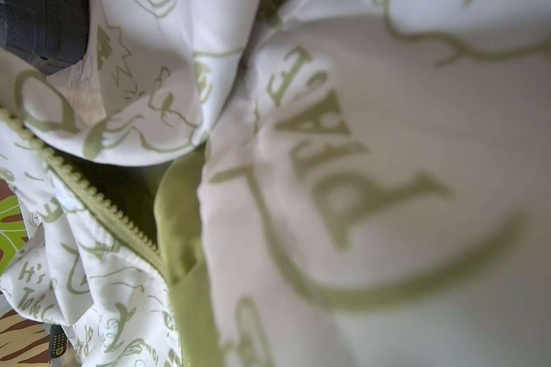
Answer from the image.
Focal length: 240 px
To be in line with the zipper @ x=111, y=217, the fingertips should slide 2.3 inches left.
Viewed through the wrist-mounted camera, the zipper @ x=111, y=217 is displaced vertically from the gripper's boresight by 1.5 inches up.
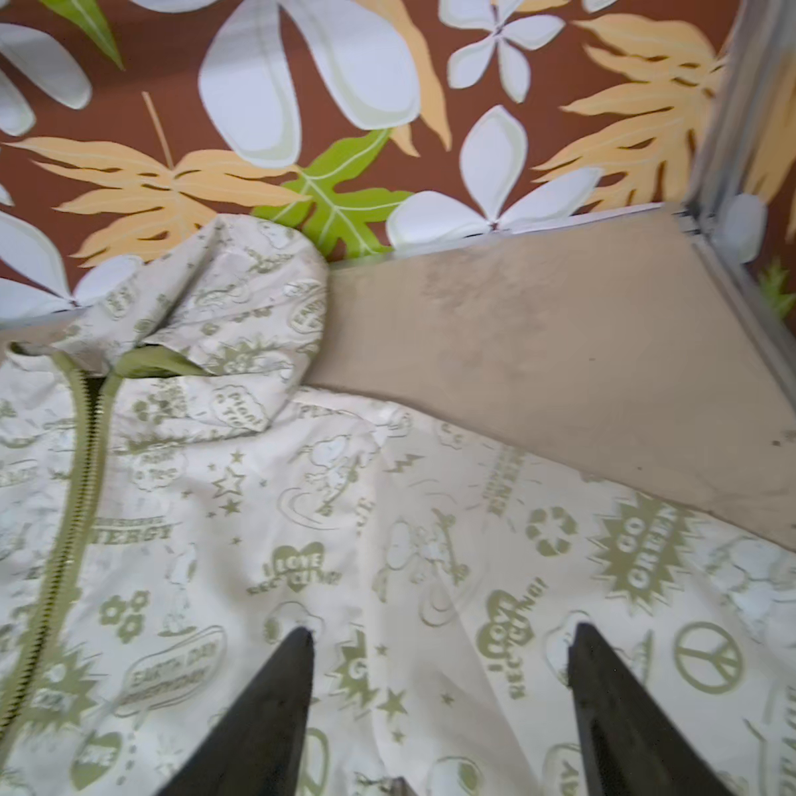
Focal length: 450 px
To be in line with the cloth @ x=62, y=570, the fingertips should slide 10.7 inches left.
